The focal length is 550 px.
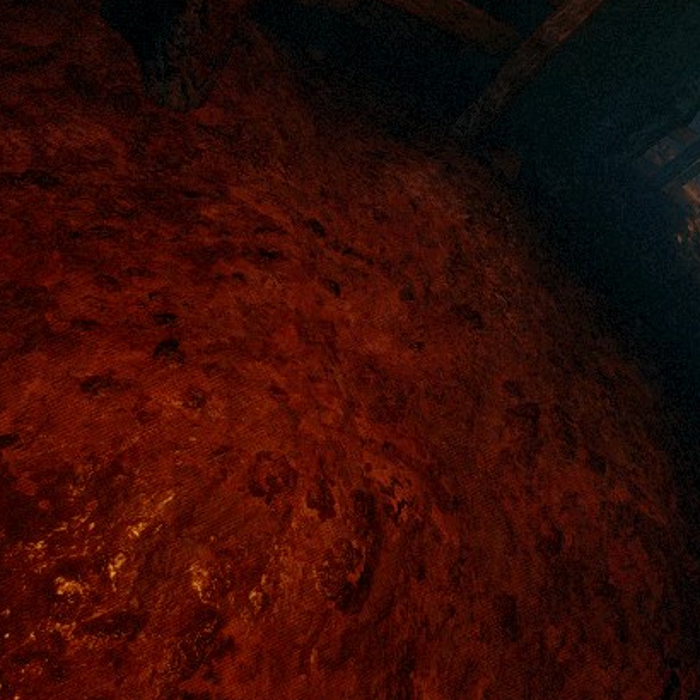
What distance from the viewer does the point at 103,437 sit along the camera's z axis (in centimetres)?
177

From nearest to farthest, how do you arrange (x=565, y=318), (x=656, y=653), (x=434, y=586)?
(x=434, y=586)
(x=656, y=653)
(x=565, y=318)

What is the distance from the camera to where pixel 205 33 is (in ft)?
8.18

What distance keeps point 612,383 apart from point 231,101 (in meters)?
3.19

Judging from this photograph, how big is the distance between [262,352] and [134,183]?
3.23 feet

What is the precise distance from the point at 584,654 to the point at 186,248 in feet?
8.61

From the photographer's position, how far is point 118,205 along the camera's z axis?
2.33 m

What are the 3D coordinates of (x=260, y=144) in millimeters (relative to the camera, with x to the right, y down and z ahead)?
(-509, -1185, 3073)

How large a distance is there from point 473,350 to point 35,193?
2357 mm

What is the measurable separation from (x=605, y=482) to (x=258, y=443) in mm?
2278

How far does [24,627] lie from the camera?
149 centimetres

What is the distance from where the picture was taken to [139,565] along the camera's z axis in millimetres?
1658

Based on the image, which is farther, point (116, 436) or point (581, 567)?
point (581, 567)

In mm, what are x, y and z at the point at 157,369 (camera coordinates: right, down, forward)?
(-646, 56, 1954)

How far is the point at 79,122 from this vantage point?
98.5 inches

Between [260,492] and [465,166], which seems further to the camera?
[465,166]

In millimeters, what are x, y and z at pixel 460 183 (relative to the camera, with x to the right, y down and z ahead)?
(865, -1308, 4096)

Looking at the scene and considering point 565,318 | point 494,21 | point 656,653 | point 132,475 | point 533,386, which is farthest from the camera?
point 565,318

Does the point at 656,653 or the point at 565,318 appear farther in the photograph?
the point at 565,318

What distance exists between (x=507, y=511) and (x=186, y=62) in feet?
9.11

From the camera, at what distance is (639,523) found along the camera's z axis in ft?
10.5

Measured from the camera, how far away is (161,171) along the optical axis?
8.69 feet

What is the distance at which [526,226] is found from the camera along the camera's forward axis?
445 centimetres
